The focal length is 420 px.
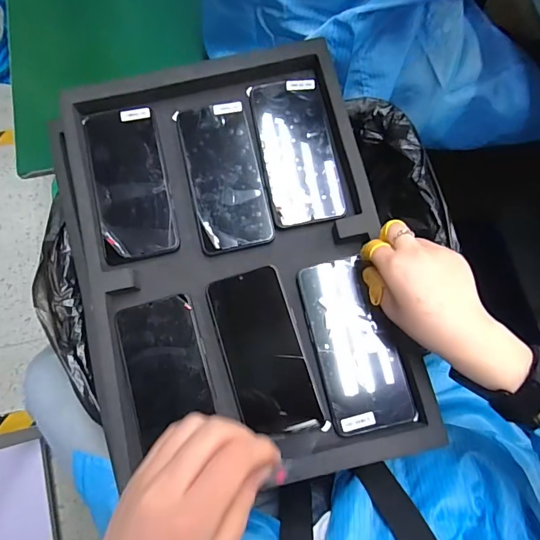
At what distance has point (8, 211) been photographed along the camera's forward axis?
1.112 m

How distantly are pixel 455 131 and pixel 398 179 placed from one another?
13.6cm

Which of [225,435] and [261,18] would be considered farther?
[261,18]

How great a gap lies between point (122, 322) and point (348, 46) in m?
0.394

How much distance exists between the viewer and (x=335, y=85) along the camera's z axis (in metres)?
0.442

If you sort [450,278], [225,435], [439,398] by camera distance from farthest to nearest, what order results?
1. [439,398]
2. [450,278]
3. [225,435]

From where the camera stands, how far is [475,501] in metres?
0.407

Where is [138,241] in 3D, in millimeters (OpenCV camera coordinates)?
(-134, -29, 429)

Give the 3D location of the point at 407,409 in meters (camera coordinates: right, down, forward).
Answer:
(0.126, 0.128, 0.385)

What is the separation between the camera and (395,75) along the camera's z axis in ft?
1.762

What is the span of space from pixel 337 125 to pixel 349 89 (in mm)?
150

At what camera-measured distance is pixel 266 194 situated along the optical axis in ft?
1.467

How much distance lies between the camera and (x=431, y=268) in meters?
0.341

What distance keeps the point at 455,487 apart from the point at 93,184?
468 mm

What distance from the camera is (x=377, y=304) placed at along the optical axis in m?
0.379

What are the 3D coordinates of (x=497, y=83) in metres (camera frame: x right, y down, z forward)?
(0.293, -0.240, 0.541)

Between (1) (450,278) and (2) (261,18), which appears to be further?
(2) (261,18)

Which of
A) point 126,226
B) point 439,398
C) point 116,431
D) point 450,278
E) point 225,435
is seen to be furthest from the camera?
point 439,398

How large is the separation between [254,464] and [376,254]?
20.6 cm

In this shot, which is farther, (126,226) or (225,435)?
(126,226)

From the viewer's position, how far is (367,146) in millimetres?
585

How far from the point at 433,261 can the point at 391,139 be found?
246 mm

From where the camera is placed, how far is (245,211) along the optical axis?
17.30 inches
